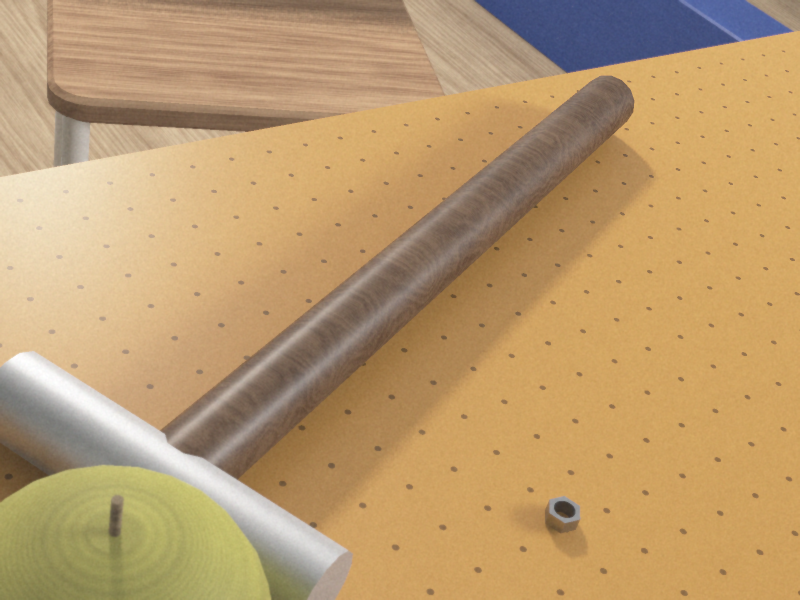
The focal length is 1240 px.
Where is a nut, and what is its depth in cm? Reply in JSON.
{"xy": [564, 508], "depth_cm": 38.0}
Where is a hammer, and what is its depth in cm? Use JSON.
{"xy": [304, 355], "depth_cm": 37.6}
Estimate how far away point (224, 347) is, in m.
0.41
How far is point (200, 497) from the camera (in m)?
0.28
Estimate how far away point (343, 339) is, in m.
0.39
